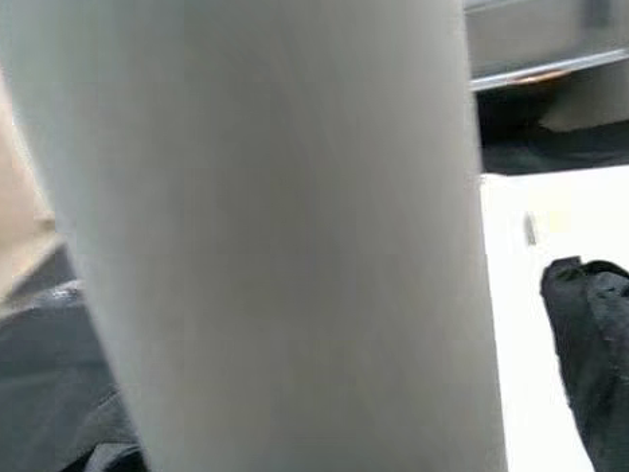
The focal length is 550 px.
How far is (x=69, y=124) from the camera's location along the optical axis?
0.05 meters

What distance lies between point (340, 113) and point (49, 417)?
1.363 feet

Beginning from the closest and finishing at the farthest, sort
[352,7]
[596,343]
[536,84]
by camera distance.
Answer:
1. [352,7]
2. [596,343]
3. [536,84]

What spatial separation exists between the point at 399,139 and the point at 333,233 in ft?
0.03

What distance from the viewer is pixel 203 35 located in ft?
0.14

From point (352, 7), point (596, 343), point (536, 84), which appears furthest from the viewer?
point (536, 84)

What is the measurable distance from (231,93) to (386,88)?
0.044 feet

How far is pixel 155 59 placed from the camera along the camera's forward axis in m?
0.04

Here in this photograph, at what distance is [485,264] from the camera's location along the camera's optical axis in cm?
6.0

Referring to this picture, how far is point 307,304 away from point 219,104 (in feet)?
0.07

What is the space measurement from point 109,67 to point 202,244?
0.02 m

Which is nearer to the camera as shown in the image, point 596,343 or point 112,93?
point 112,93

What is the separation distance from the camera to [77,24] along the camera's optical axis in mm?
46

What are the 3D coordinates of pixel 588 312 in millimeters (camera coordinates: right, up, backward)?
(40, -11, -77)

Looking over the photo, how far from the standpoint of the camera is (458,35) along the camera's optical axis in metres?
0.05

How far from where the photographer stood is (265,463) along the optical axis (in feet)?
0.18

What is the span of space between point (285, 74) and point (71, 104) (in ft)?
0.07

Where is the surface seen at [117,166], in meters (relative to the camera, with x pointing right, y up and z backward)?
(-0.018, 0.006, -0.050)

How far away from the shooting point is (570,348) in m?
0.08

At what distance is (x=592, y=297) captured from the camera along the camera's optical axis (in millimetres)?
78

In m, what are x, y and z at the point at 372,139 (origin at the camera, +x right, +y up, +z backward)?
(0.005, 0.009, -0.048)

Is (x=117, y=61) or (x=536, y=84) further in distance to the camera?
(x=536, y=84)
